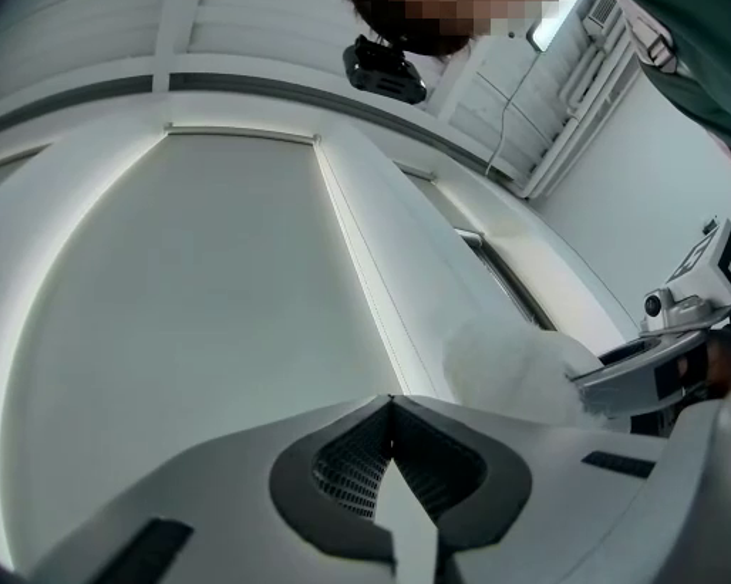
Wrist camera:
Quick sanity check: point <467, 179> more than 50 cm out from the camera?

Yes

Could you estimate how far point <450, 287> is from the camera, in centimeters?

It's roughly 29.1 cm from the lens.

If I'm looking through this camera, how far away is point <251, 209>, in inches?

The depth is 20.9 in.

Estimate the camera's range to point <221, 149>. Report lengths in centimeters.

71.8 cm or so.

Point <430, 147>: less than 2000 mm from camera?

Yes

